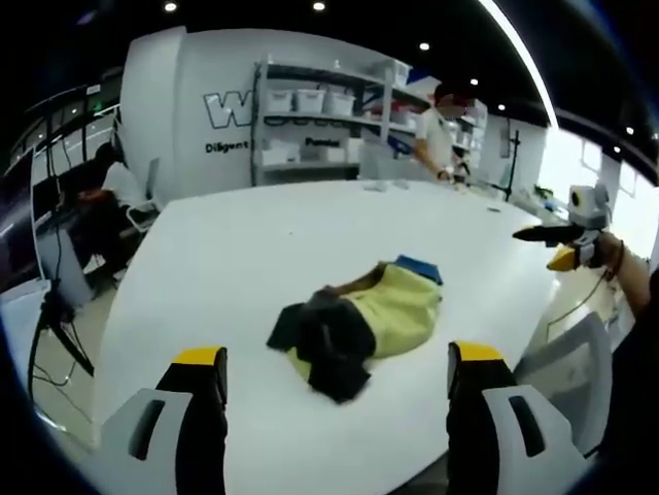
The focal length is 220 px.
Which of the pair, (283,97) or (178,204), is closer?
(178,204)

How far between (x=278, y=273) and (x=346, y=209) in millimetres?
453

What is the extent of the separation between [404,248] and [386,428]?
0.46 metres

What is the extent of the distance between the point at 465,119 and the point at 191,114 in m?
4.45

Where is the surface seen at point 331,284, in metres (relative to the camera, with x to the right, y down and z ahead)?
(-0.006, 0.072, 0.421)

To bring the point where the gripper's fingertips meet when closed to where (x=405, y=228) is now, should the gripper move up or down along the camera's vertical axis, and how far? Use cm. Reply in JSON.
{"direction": "up", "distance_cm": 11.2}

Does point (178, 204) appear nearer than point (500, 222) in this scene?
Yes

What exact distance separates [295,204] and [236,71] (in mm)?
2315

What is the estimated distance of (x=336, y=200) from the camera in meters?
0.91

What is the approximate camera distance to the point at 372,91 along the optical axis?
2575mm

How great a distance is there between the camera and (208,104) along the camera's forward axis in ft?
5.92

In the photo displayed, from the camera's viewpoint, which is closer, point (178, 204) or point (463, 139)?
point (178, 204)

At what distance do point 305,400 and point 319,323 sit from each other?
10.2 cm

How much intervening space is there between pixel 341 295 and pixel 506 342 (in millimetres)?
331

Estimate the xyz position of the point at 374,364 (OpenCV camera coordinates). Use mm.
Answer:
(56, 162, 268)

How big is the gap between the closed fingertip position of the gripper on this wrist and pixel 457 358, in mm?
75

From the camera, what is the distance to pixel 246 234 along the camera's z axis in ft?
1.92

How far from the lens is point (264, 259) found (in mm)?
482

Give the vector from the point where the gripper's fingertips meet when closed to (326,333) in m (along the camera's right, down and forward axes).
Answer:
(-0.006, 0.051, 0.119)

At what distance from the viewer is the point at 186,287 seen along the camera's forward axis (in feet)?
1.20

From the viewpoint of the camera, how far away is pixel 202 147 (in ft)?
6.64

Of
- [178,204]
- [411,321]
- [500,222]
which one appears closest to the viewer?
[411,321]

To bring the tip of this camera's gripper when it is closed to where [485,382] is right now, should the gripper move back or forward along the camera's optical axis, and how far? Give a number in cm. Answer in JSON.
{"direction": "back", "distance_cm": 7.2}

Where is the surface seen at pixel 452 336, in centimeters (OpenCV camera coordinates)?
(20.0, 15.1, 30.8)

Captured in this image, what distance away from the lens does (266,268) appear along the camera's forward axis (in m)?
0.45

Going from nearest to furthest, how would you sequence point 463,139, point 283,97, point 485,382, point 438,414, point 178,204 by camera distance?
point 485,382 < point 438,414 < point 178,204 < point 283,97 < point 463,139

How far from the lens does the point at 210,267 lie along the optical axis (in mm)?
434
